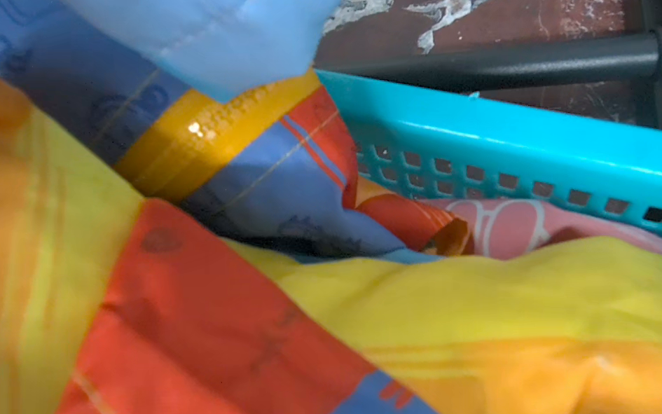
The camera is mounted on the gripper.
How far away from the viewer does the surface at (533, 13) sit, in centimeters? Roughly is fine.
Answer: about 25 cm
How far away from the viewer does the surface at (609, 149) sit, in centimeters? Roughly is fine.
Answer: about 12 cm
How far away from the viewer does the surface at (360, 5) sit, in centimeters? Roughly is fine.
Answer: about 29 cm
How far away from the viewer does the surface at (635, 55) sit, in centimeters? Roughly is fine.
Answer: about 20 cm
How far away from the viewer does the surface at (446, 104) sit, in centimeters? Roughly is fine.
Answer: about 14 cm
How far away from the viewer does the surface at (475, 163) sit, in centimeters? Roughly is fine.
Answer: about 14 cm
